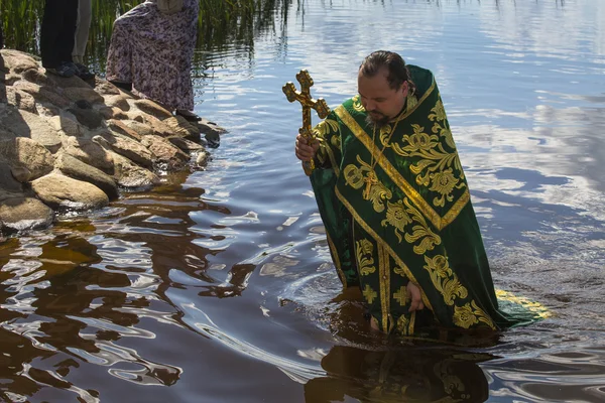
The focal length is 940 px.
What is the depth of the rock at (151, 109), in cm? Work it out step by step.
Edge pixels: (135, 100), (170, 116)
Real size ≈ 38.8 cm
Size in the image = √((170 − 135)² + (116 − 100)²) = 38 px
Distance from the camera = focal length × real size / size in the image = 940 × 38.8 / 38 = 959.8 cm
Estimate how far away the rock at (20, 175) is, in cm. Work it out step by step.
Edge pixels: (12, 174), (31, 174)
Real size ≈ 13.7 cm
Size in the image = 31 − 12 = 19 px
Distance from the camera = focal length × real size / size in the image = 940 × 13.7 / 19 = 677.8 cm
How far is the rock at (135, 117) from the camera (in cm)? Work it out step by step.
Edge pixels: (126, 112), (143, 117)
Real size ≈ 16.3 cm
Size in the image = √((143 − 126)² + (117 − 112)²) = 18 px
Distance from the camera = focal length × real size / size in the image = 940 × 16.3 / 18 = 851.2 cm
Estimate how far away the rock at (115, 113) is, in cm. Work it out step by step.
Edge pixels: (99, 112), (126, 113)
Real size ≈ 24.1 cm
Size in the image = √((126 − 99)² + (113 − 112)²) = 27 px
Distance from the camera = focal length × real size / size in the image = 940 × 24.1 / 27 = 839.0 cm
